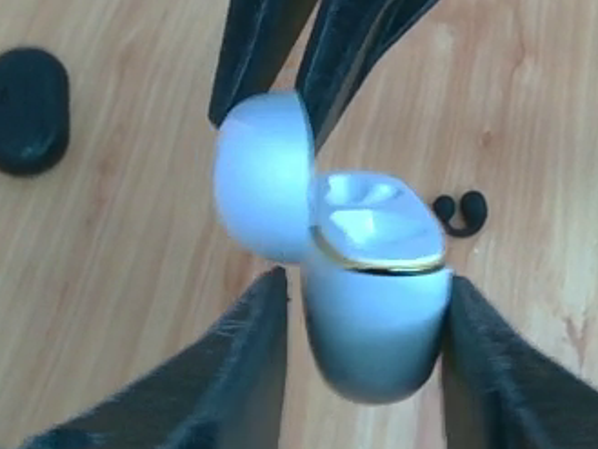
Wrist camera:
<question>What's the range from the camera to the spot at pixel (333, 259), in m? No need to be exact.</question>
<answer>0.12 metres</answer>
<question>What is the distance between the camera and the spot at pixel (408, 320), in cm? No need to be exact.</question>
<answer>12 centimetres</answer>
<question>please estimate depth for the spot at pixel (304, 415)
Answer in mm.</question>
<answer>348 millimetres</answer>
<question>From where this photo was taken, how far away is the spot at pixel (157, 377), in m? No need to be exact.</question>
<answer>0.10 metres</answer>
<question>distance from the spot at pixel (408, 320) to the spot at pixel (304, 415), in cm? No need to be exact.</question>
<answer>24 centimetres</answer>
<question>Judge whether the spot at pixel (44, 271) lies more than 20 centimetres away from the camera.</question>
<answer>Yes</answer>
